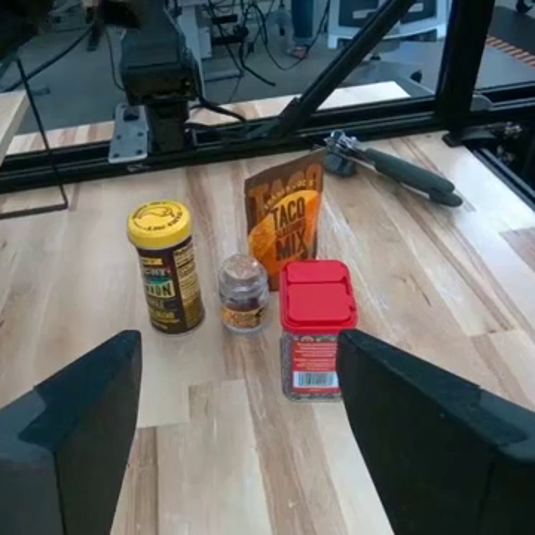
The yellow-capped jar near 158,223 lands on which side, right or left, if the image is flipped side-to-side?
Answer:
right
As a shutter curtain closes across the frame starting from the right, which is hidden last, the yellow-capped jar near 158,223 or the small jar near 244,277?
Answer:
the yellow-capped jar
